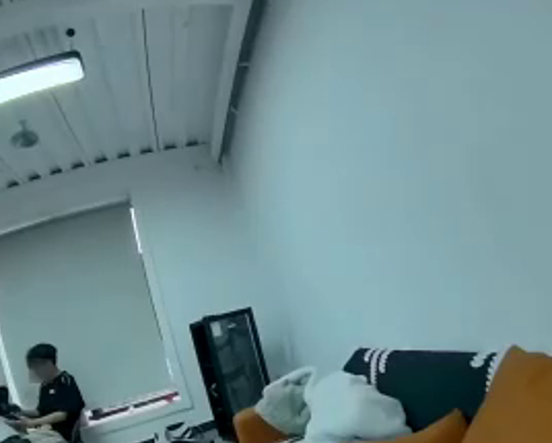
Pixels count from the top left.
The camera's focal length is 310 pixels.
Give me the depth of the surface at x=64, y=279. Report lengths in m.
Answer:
2.895 metres.
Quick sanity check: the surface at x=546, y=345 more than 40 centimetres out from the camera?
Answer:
Yes.
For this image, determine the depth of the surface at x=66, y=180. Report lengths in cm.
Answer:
304.2 centimetres.
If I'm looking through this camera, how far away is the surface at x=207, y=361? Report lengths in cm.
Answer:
233.0 centimetres.
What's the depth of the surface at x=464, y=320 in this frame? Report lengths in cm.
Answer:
77.4 centimetres.
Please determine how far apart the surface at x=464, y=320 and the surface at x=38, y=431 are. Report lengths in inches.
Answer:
107.7 inches.
